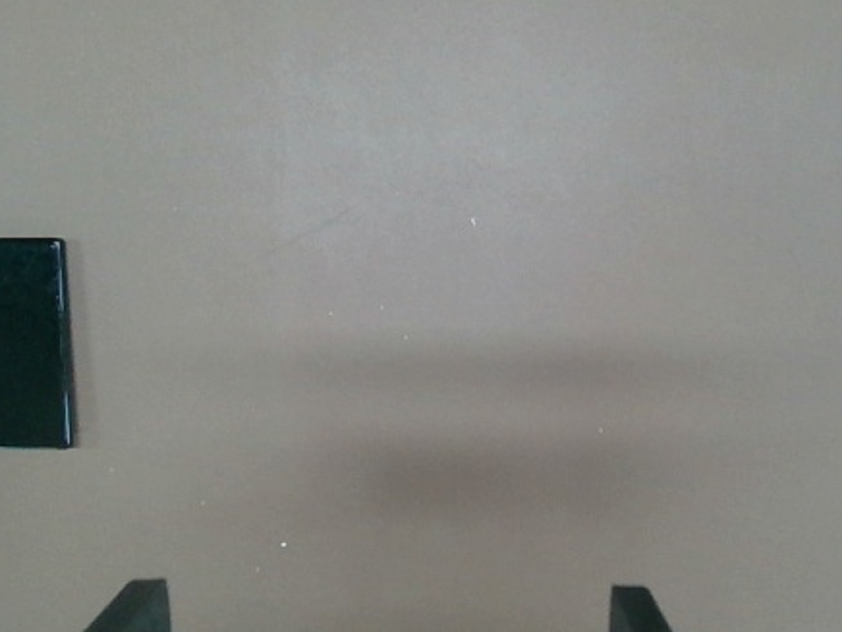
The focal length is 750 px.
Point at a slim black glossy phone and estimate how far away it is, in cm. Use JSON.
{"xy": [14, 277], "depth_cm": 54.8}
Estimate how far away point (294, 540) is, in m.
0.573
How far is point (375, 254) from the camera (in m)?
0.546
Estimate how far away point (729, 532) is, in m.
0.568
